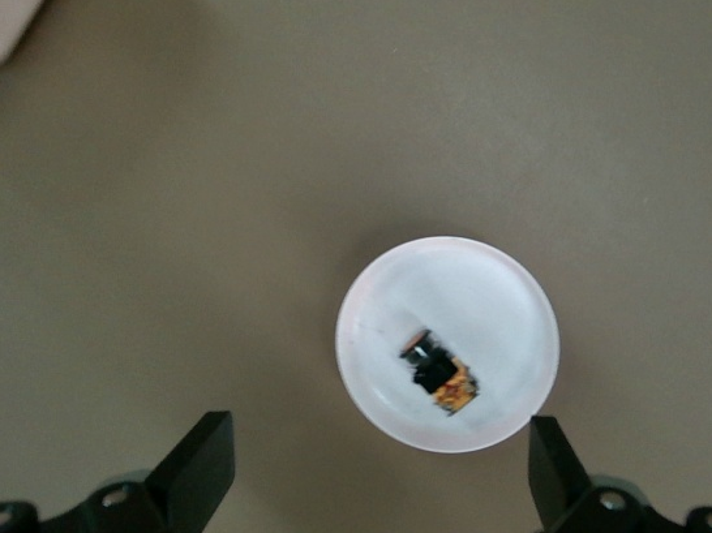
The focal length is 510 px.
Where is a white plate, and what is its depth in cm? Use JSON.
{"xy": [455, 287], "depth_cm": 42.0}
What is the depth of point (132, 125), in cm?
45.6
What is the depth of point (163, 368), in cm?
47.5
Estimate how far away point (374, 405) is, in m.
0.436
